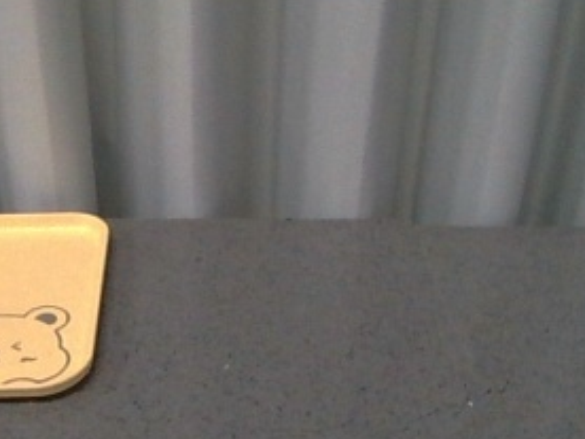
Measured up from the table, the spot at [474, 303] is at 0.0 centimetres.
